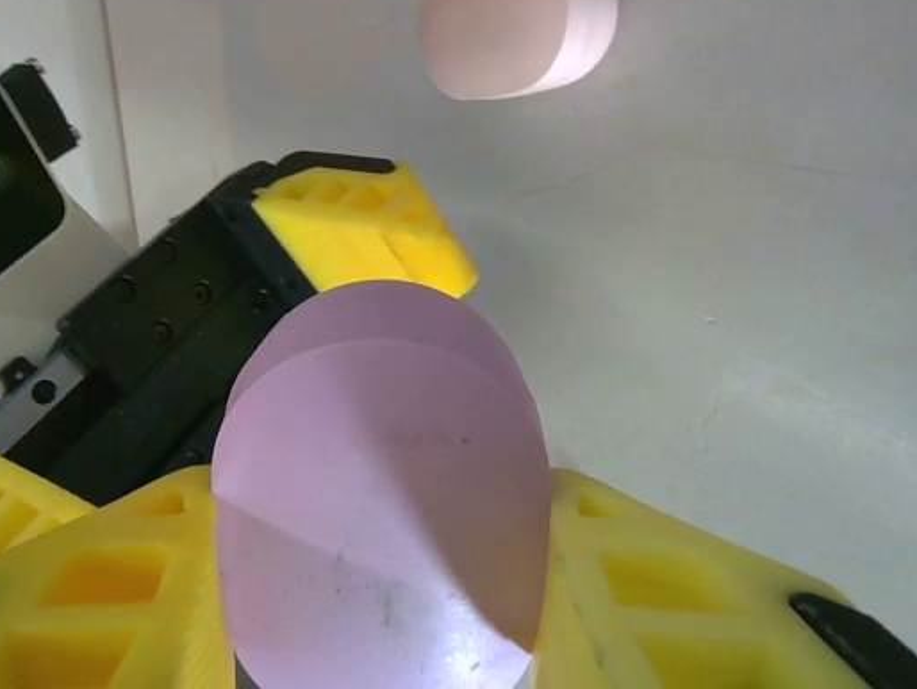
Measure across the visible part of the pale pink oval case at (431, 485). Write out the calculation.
Physical size: about 3.8 cm
Edge pixels: (214, 485), (550, 485)
Size in pixels = 550 - 214 = 336 px
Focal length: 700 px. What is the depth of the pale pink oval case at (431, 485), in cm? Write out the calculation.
Distance from the camera = focal length * physical size / size in pixels = 700 * 3.8 / 336 = 7.9 cm
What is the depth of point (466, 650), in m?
0.077
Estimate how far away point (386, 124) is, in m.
0.279
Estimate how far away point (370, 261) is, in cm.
17.1
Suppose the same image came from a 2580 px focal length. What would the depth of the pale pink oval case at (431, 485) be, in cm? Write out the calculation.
Distance from the camera = focal length * physical size / size in pixels = 2580 * 3.8 / 336 = 29.2 cm
